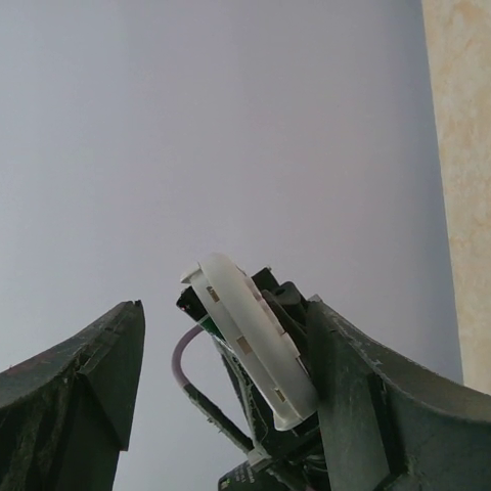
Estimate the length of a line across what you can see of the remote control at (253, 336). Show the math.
Physical size: about 5.1 cm
Opposite edges: (204, 258), (306, 418)
Size in the image = sqrt((306 - 204)^2 + (418 - 258)^2) = 190 px
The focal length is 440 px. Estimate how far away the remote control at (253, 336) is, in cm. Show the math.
Depth = focal length * physical size / size in the image = 440 * 5.1 / 190 = 11.8 cm
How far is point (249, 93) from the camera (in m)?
0.685
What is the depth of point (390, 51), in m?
0.703
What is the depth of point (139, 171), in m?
0.667
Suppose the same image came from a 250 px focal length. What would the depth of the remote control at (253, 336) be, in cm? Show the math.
Depth = focal length * physical size / size in the image = 250 * 5.1 / 190 = 6.7 cm
